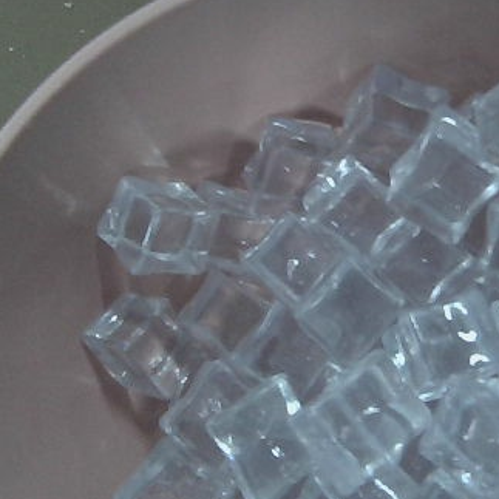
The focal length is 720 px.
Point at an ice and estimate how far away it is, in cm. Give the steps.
Position in the image: (444, 178)
Endpoints: (416, 221), (478, 137)
Span in the image = √((478 − 416)² + (221 − 137)²) = 104 px
Real span ≈ 2.6 cm
Distance = focal length × real span / span in the image = 720 × 2.6 / 104 = 18.0 cm
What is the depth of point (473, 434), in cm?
17.2
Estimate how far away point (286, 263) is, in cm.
18.6
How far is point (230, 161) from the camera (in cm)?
20.3
